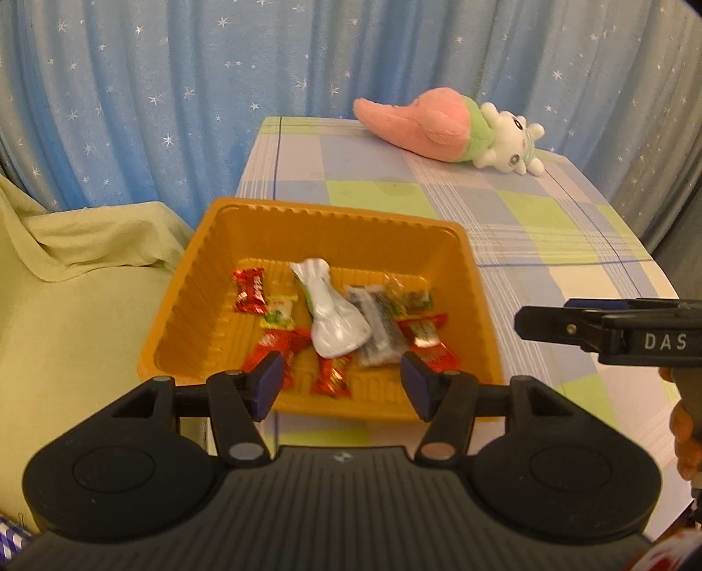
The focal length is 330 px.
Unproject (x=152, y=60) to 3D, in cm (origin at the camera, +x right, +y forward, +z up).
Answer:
(-40.6, 49.2, 46.5)

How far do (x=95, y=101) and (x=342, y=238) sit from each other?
78.0 centimetres

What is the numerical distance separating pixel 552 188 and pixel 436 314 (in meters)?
0.476

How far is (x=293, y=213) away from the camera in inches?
12.88

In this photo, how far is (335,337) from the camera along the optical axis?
0.276 m

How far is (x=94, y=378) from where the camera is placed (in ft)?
1.767

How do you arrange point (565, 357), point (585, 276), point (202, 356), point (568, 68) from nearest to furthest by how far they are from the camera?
1. point (202, 356)
2. point (565, 357)
3. point (585, 276)
4. point (568, 68)

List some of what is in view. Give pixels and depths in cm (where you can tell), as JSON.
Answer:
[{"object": "dark clear packet", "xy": [380, 334]}, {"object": "pale green cloth", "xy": [79, 281], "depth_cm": 69.3}, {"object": "checked tablecloth", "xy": [549, 229], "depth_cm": 46.4}, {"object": "orange plastic tray", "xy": [220, 272], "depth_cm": 31.2}, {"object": "blue starred curtain", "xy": [176, 88], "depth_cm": 57.3}, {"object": "silver pouch", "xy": [336, 321], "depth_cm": 28.1}]

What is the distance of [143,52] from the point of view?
0.469 metres

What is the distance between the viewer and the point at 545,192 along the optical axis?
545 millimetres

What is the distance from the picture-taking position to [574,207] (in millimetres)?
532

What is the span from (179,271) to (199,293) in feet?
0.096

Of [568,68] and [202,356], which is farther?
[568,68]

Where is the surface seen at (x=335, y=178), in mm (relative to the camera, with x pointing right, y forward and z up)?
(-11, 478, 150)

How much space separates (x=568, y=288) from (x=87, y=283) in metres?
1.062

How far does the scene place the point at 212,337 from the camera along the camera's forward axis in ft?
0.938

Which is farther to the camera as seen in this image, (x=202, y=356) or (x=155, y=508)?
(x=202, y=356)

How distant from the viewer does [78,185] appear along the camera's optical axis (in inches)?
27.27
